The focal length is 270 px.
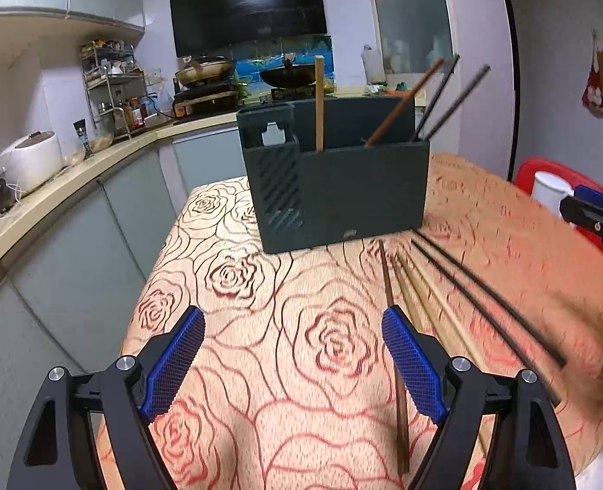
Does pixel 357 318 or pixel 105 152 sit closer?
pixel 357 318

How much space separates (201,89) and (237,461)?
4.240ft

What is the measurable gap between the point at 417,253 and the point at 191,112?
1354 mm

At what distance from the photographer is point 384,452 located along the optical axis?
0.409ft

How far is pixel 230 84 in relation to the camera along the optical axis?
1.025 m

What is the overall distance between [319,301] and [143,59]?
178.3cm

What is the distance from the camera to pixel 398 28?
96.7 cm

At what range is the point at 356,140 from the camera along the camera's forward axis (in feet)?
0.959

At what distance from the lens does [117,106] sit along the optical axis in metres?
0.970

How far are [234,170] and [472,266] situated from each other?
3.366ft

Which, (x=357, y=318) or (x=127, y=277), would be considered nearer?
(x=357, y=318)

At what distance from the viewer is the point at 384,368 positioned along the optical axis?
7.01 inches

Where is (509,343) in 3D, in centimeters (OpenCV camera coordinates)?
(18.0, 8.4, 16.6)

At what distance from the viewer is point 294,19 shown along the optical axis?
1064 mm

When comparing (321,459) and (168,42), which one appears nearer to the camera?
(321,459)

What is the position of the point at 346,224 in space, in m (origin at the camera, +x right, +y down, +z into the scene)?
(0.053, -0.023, 0.307)

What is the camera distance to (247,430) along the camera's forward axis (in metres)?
0.146
